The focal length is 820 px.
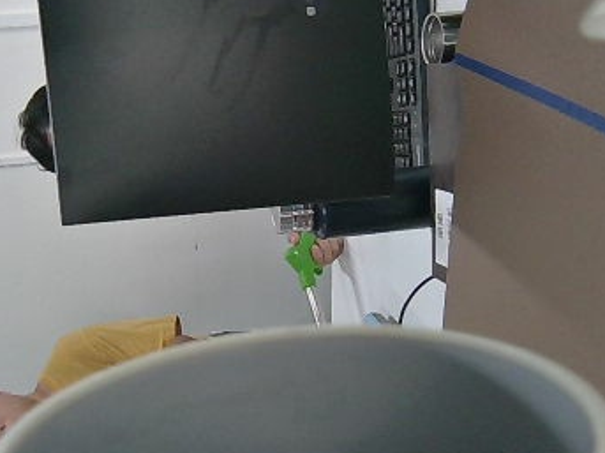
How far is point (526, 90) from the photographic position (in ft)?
1.98

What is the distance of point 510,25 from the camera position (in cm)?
61.5

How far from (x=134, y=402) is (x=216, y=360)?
1.6 cm

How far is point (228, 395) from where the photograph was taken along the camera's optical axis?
14.5 cm

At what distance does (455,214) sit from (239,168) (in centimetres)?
19.9

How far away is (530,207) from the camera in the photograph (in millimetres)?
617

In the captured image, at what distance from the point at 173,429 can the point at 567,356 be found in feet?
1.63

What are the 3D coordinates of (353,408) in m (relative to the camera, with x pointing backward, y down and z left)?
(-0.146, 0.032, -0.009)

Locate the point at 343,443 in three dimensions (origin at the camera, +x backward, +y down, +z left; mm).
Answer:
(-146, 39, -7)

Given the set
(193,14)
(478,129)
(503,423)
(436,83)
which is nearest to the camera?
(503,423)

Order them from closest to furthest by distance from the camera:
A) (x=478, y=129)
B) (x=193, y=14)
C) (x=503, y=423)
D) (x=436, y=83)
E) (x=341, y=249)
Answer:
(x=503, y=423), (x=478, y=129), (x=193, y=14), (x=436, y=83), (x=341, y=249)

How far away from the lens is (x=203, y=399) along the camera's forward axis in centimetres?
14.3

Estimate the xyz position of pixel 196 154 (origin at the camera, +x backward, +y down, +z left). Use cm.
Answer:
(-73.0, -6.5, 9.5)

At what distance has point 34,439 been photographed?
12.3 centimetres

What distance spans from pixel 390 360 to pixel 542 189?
0.48 meters

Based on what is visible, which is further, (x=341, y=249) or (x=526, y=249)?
(x=341, y=249)

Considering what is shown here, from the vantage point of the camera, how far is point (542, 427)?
0.449 feet

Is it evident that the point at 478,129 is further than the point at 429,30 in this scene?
No

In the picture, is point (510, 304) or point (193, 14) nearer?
point (510, 304)

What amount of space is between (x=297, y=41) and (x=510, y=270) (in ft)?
0.94

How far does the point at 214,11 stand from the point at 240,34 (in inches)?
1.22

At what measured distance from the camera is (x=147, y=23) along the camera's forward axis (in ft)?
2.35

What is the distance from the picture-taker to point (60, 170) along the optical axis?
69.9cm
